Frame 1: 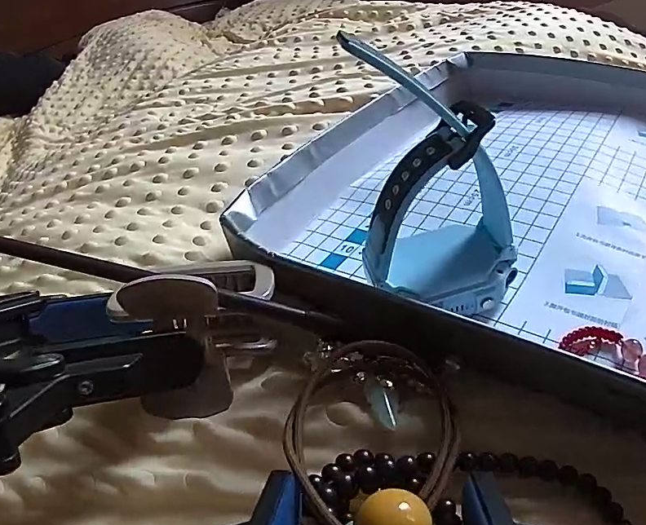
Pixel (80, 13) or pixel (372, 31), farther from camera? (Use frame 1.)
pixel (80, 13)
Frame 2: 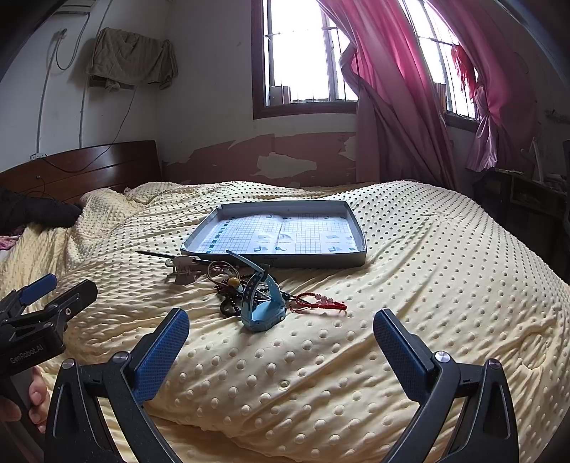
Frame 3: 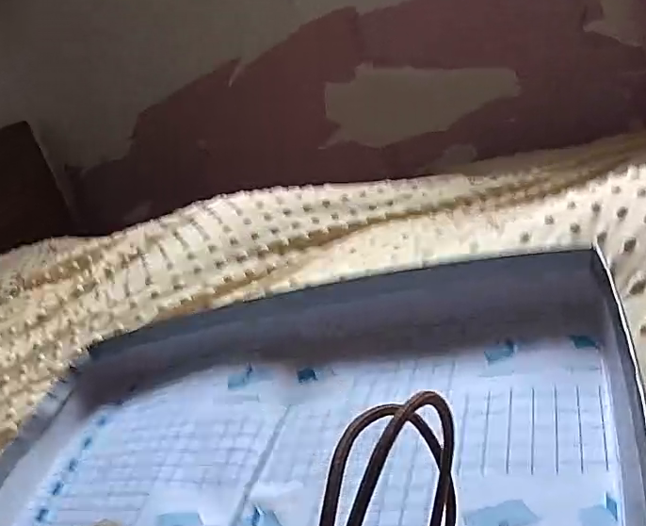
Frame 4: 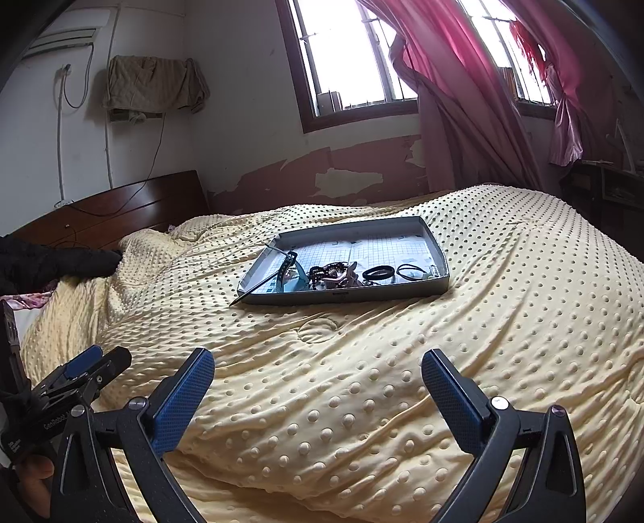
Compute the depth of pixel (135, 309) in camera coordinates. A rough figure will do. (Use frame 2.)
0.27 m
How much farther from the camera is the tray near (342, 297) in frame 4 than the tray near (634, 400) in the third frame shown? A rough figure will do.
0.19 m
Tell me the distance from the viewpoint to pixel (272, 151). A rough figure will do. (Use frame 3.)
1.26 m
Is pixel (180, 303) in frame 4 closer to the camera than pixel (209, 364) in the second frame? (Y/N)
N
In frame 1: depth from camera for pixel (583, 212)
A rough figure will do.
0.21 m
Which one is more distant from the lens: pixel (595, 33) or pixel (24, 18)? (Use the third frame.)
pixel (24, 18)
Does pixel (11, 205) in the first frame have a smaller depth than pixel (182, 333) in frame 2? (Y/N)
N
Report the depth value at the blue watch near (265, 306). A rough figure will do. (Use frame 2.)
0.28 m
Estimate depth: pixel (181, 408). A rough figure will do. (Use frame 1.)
0.16 m
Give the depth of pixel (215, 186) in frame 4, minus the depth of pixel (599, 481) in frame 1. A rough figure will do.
1.49 m
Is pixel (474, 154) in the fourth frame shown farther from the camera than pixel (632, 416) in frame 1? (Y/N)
Y
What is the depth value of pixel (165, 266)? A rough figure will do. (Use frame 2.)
0.38 m
